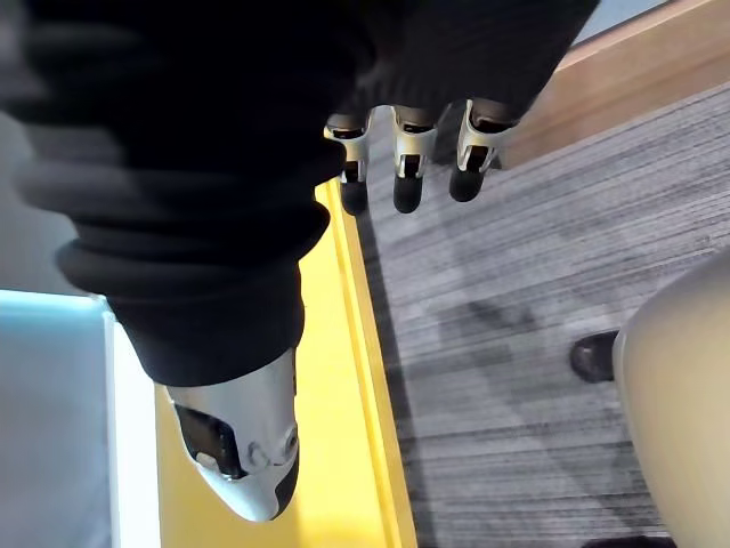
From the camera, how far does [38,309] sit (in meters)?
0.84

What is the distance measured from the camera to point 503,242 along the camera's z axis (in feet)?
2.00

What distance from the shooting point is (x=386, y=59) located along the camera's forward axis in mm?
63

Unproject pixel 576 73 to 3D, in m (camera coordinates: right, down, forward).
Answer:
(0.284, -0.275, 0.447)

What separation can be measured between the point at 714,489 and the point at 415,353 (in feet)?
1.79

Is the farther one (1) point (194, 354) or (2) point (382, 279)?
(2) point (382, 279)

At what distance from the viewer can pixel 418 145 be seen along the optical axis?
152 mm

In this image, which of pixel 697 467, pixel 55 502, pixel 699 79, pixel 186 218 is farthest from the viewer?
pixel 55 502

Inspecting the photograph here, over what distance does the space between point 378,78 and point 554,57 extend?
3.8 cm

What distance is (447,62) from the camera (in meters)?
0.07

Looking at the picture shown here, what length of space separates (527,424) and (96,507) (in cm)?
99.0

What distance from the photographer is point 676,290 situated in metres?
0.14

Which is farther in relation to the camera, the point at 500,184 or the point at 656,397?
the point at 500,184

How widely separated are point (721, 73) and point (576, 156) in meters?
0.21

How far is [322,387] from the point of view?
490mm

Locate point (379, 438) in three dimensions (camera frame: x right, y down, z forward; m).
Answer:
(0.029, 0.195, 0.444)

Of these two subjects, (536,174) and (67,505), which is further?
(67,505)

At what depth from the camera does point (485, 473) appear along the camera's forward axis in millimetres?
569

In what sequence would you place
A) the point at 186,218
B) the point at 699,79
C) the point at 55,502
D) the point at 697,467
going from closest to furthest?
the point at 186,218, the point at 697,467, the point at 699,79, the point at 55,502

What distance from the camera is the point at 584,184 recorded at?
1.855 feet

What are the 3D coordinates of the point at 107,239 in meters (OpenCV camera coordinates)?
(-0.037, -0.007, 0.051)

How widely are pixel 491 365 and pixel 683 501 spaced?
1.601 feet

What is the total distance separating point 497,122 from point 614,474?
1.947 ft
